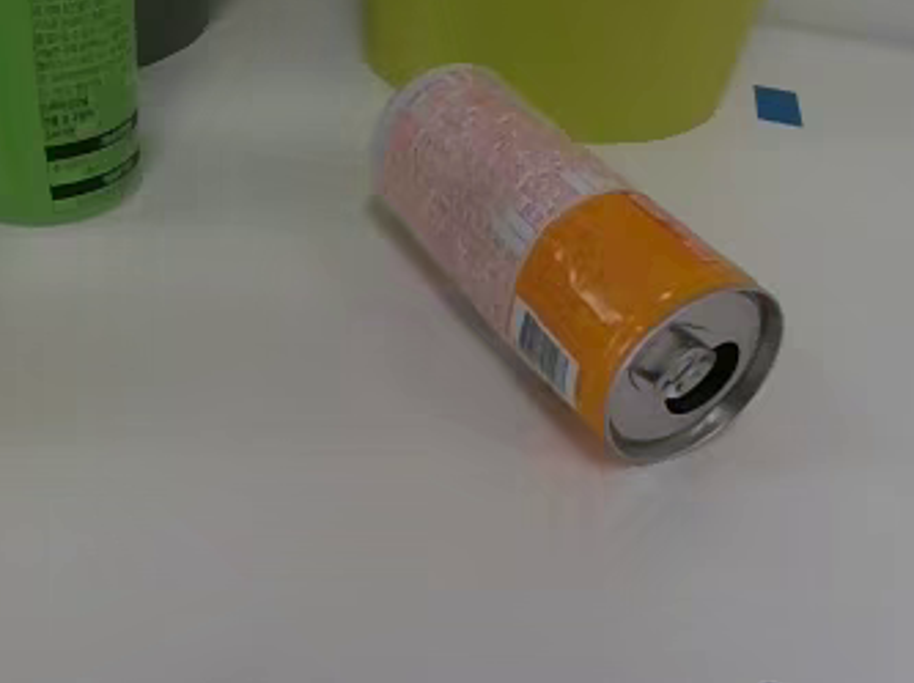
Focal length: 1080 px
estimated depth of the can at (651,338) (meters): 0.243
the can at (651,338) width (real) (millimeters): 51
